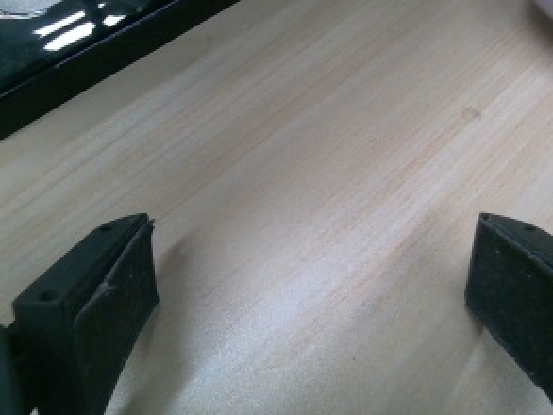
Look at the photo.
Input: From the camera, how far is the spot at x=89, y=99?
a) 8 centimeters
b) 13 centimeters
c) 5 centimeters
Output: b
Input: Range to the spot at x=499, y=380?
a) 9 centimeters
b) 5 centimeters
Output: a
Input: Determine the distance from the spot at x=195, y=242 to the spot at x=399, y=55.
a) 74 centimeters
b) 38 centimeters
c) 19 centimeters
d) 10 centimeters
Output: d
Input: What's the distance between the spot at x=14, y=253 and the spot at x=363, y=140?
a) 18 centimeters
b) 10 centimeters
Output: b
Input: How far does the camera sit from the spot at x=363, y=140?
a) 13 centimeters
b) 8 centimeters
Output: a
